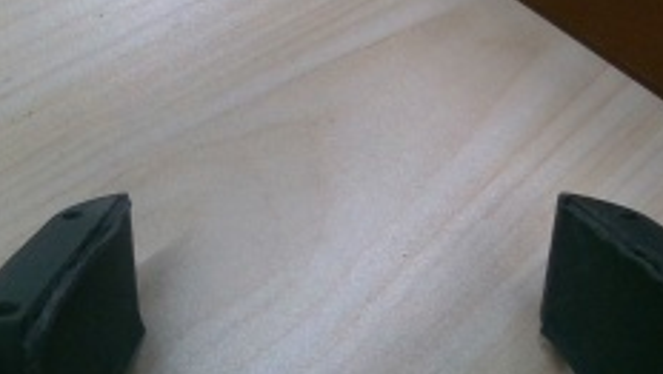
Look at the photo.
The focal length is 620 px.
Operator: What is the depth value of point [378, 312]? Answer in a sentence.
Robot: Looking through the camera, point [378, 312] is about 11cm away.
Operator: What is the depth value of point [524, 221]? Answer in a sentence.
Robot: Looking through the camera, point [524, 221] is about 13cm away.
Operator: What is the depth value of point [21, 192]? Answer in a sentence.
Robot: Looking through the camera, point [21, 192] is about 12cm away.
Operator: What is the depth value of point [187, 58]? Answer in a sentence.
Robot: Looking through the camera, point [187, 58] is about 14cm away.
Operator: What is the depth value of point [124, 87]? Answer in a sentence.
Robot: Looking through the camera, point [124, 87] is about 13cm away.
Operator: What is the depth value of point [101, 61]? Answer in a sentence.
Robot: Looking through the camera, point [101, 61] is about 14cm away.
